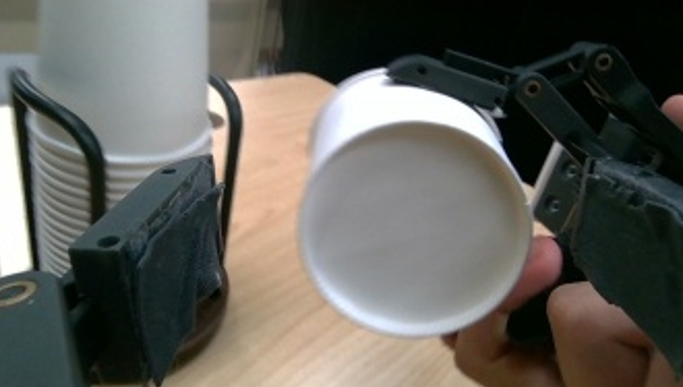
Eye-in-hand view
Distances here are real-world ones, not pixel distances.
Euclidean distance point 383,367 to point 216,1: 172 centimeters
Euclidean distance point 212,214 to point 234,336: 18 centimeters
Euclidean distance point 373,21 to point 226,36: 75 centimeters
